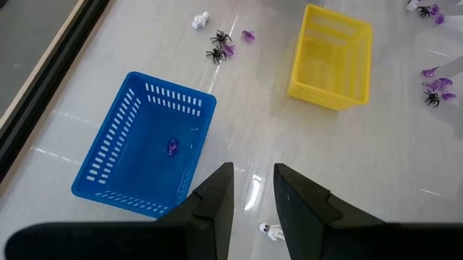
Tell me, which is closer to the gripper's fingertips: the blue basket at (132, 178) or the translucent purple blob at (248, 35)? the blue basket
right or left: where does the white skeleton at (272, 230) have to go to get to the blue basket at (132, 178)? left
Compared to the white skeleton, which way vertically is the blue basket at (132, 178) in the image, down or up? up
Picture the gripper moving 7 cm forward the way it points: would its fingertips end up past the white skeleton? no
